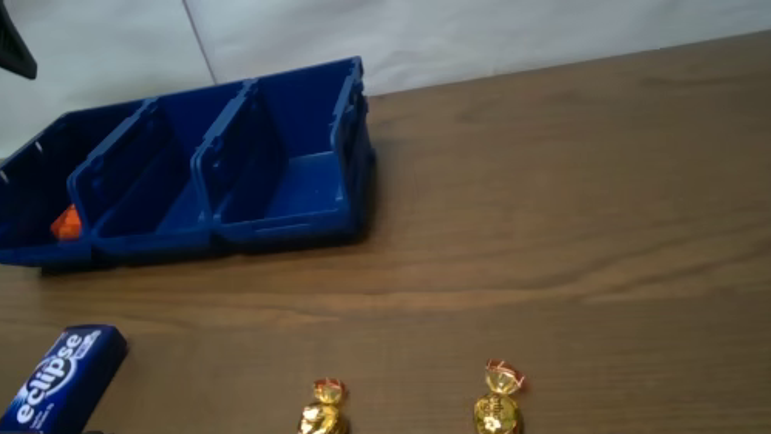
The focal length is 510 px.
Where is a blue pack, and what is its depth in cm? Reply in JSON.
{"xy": [62, 383], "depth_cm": 28.4}
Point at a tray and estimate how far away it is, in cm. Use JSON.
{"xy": [288, 172], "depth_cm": 46.4}
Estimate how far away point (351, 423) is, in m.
0.25
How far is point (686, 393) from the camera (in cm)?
22.8
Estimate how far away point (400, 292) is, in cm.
31.9
